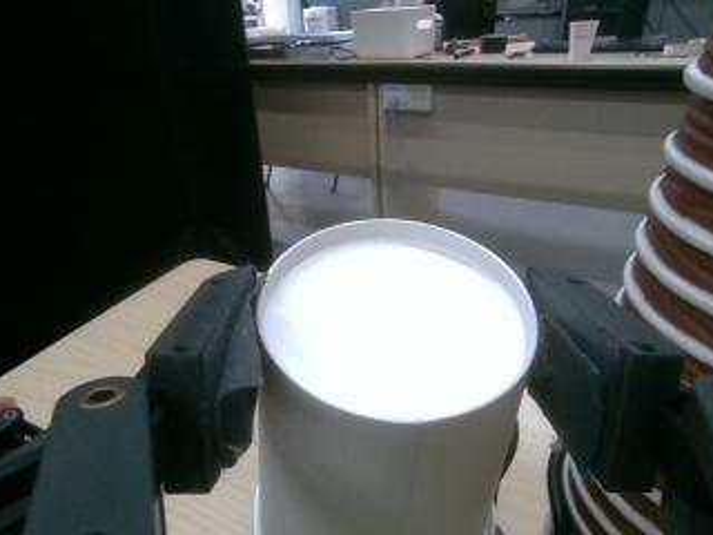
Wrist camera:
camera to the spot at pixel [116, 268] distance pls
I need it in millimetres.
That's 1385 millimetres.
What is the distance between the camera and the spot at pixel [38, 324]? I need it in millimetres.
The spot at pixel [38, 324] sits about 1200 millimetres away.
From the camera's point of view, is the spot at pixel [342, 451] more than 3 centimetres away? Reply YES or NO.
YES
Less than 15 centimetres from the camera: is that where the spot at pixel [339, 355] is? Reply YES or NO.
YES
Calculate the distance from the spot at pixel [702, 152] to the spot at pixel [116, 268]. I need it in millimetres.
Estimated: 1484 millimetres.
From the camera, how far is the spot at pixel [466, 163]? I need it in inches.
The depth is 63.3 inches.
